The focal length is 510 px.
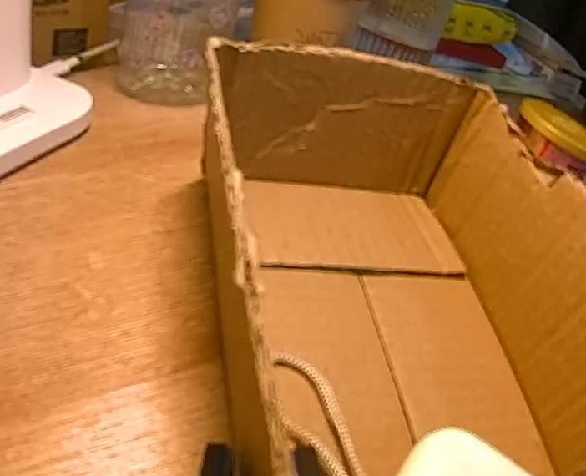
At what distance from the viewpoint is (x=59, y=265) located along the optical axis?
0.164 meters

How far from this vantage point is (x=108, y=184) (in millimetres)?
205

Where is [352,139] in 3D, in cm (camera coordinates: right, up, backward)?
(2.6, 4.4, -22.5)

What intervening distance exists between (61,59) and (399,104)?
0.198 metres

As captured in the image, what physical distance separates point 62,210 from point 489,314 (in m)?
0.175

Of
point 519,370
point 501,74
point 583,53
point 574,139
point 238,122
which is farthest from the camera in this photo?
point 583,53

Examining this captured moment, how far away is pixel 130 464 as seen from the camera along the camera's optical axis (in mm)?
120

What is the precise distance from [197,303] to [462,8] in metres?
0.405

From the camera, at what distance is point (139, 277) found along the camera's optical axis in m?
0.171

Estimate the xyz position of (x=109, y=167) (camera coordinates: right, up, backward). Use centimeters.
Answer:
(-7.9, 3.3, -21.4)

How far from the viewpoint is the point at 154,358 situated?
5.81 inches

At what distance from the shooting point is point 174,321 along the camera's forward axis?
161 millimetres

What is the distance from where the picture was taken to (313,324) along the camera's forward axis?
0.174 metres

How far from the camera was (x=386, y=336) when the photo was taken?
177 millimetres

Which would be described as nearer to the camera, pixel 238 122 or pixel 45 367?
pixel 45 367

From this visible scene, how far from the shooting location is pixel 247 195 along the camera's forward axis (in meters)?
0.217

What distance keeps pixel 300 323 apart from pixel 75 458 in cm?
8.6

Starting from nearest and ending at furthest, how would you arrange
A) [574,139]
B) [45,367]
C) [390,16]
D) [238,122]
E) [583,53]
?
[45,367], [238,122], [574,139], [390,16], [583,53]

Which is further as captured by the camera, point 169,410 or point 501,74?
point 501,74

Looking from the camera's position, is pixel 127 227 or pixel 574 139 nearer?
pixel 127 227

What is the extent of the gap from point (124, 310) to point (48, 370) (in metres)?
0.033

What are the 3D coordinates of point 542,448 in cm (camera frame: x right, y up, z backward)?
(9.1, -7.1, -15.7)

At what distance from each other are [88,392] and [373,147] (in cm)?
15.9
